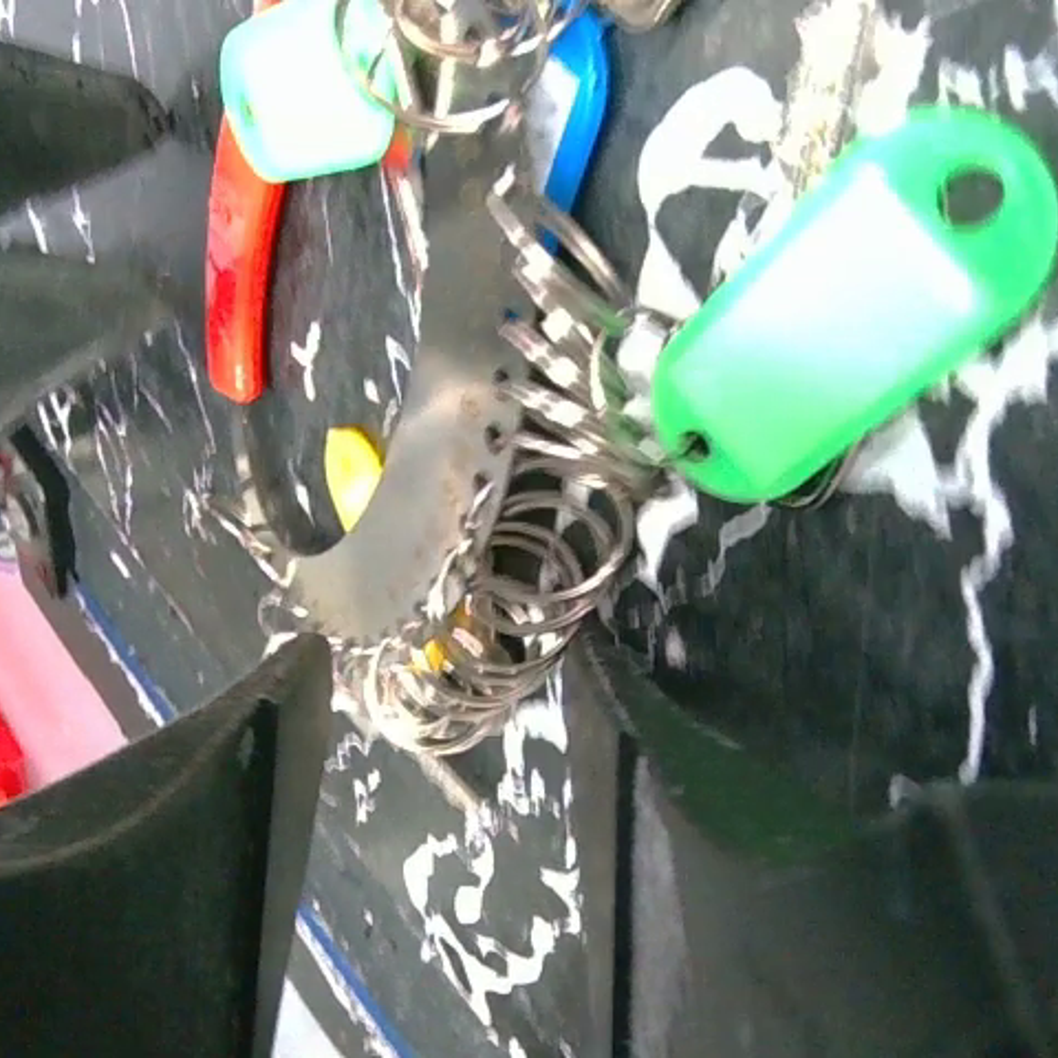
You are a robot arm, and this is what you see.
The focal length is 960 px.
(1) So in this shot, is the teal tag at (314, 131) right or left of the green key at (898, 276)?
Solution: left
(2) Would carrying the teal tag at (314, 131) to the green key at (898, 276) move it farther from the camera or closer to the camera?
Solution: closer
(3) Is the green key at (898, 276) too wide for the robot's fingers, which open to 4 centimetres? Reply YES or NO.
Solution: NO
